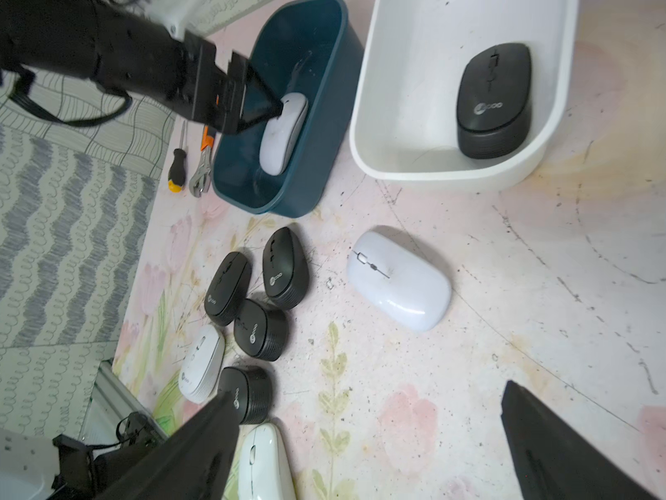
Vertical direction in the photo, the white bin @ column 426, row 38 to the neighbour black mouse @ column 226, row 294: down.
Sliding the white Lecoo mouse @ column 392, row 276 over to the white bin @ column 426, row 38 would move it in the image in this vertical direction: up.
to line up with the gripper, the neighbour black mouse @ column 226, row 294 should go in the frame to the right.
